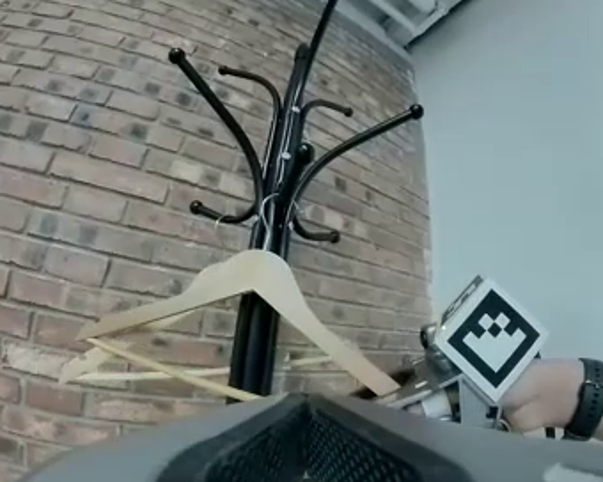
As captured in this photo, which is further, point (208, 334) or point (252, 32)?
point (252, 32)

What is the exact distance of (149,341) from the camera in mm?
404

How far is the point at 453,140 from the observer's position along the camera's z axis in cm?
89.8

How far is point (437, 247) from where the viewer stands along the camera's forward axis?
2.818 ft

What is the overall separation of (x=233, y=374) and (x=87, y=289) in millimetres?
306

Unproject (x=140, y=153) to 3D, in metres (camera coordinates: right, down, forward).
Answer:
(-0.309, -0.176, 0.469)

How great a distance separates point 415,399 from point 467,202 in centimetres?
80.6

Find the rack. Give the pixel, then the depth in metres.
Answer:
[263,334], 0.290 metres

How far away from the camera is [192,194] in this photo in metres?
0.506

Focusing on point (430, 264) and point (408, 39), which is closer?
point (430, 264)

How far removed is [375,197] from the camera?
775mm

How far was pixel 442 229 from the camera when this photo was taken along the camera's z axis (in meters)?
0.859

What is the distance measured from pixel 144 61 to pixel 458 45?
1209mm

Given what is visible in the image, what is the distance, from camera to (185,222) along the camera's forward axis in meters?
0.487

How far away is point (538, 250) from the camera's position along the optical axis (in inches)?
22.35

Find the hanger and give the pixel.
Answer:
(243,284)

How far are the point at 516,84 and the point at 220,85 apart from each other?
0.924 metres

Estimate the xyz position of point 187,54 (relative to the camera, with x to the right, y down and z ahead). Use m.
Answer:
(-0.277, -0.467, 0.570)

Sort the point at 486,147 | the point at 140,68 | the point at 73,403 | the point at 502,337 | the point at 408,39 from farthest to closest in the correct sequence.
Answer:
1. the point at 408,39
2. the point at 486,147
3. the point at 140,68
4. the point at 73,403
5. the point at 502,337
